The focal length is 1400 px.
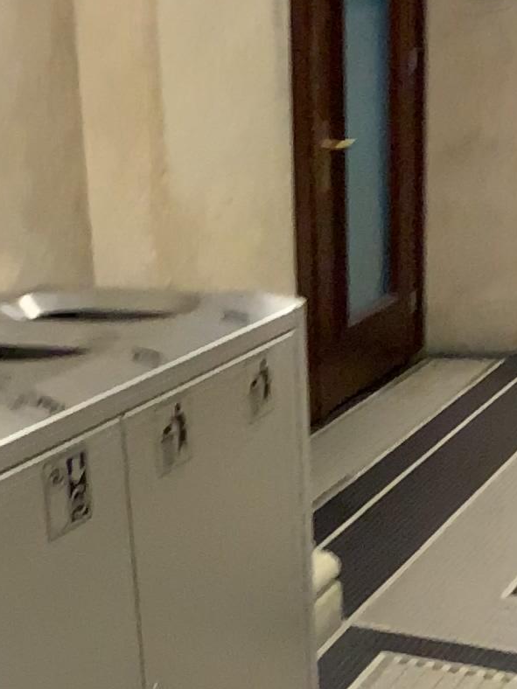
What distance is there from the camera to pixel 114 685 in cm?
186

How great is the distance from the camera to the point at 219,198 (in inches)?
117

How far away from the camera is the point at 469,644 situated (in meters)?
3.29

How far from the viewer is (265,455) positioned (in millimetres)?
2224

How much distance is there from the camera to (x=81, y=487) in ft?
5.76

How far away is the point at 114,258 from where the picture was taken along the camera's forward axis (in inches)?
107

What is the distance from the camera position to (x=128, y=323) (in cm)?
231
